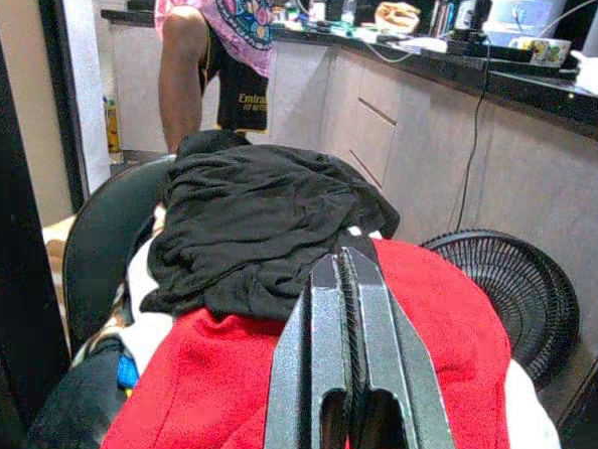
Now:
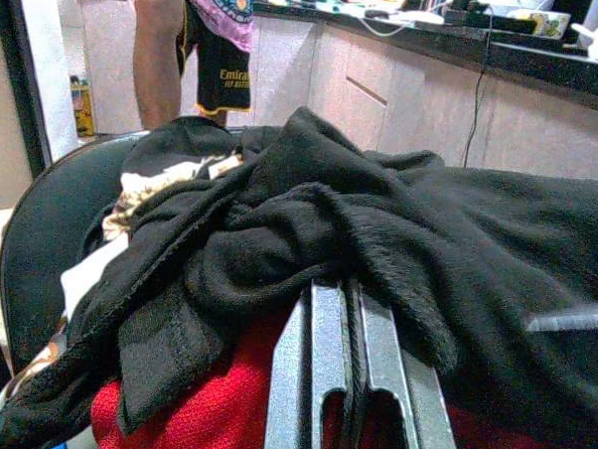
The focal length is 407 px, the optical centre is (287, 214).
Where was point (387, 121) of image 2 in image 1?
[395, 140]
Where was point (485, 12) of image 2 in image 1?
[484, 43]
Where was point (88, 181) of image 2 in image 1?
[134, 195]
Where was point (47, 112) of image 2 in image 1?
[84, 132]
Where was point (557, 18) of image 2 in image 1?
[557, 45]
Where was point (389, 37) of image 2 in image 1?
[397, 63]
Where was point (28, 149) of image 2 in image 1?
[67, 165]
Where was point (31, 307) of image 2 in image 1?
[86, 298]
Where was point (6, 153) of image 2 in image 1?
[49, 169]
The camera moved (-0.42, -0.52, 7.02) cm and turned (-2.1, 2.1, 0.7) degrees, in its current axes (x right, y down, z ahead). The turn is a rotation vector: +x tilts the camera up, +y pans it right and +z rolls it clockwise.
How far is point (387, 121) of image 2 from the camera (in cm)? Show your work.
Same point in image 1: (395, 140)
Lens distortion: small
Without the rotation = (395, 140) rotated by (2.1, -2.1, -0.7) degrees = (379, 124)
Shift in x = 379 - 387 = -8 px, too small to triangulate
Estimated depth ≈ 117.1 cm
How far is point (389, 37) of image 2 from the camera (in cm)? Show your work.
Same point in image 1: (397, 63)
Lens distortion: small
Without the rotation = (397, 63) rotated by (2.1, -2.1, -0.7) degrees = (381, 46)
Shift in y = 46 - 37 = 9 px, too small to triangulate
Estimated depth ≈ 114.1 cm
